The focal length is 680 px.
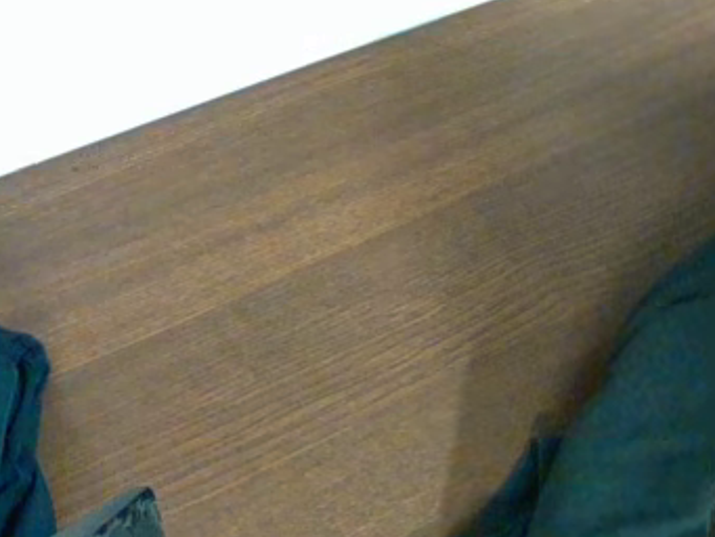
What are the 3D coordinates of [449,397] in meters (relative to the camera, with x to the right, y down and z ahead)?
(0.056, 0.077, 0.405)

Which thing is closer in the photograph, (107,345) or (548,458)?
(548,458)

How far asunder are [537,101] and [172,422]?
13.11 inches

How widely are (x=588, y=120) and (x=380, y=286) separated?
20.3 centimetres

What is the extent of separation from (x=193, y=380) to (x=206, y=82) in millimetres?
207

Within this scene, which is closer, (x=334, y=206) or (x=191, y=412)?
(x=191, y=412)

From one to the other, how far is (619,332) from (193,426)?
265mm

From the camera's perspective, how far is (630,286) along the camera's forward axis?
43.2cm

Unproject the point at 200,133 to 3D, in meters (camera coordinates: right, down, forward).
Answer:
(-0.106, -0.093, 0.488)

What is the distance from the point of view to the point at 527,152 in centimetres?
47.8

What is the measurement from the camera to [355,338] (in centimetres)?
42.2

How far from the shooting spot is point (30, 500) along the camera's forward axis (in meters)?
0.367

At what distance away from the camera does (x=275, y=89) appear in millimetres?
503

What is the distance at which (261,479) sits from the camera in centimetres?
38.9

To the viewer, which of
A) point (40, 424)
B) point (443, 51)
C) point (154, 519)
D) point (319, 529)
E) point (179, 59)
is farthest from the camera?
point (443, 51)

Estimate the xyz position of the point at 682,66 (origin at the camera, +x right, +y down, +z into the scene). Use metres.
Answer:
(0.256, -0.160, 0.510)

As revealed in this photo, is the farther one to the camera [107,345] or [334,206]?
[334,206]

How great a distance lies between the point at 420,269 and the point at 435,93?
14.4cm

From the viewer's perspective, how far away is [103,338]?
426 millimetres

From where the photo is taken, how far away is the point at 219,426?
40.1 cm

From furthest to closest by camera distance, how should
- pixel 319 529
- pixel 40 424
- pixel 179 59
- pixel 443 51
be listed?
1. pixel 443 51
2. pixel 179 59
3. pixel 40 424
4. pixel 319 529

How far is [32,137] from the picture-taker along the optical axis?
46.2cm

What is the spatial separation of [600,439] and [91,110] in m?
0.373
